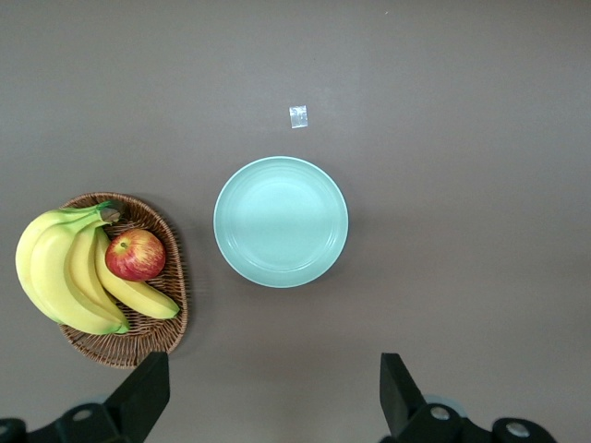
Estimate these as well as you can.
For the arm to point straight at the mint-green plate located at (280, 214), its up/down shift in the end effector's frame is 45mm up.
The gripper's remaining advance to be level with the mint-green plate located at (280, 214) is 386mm.
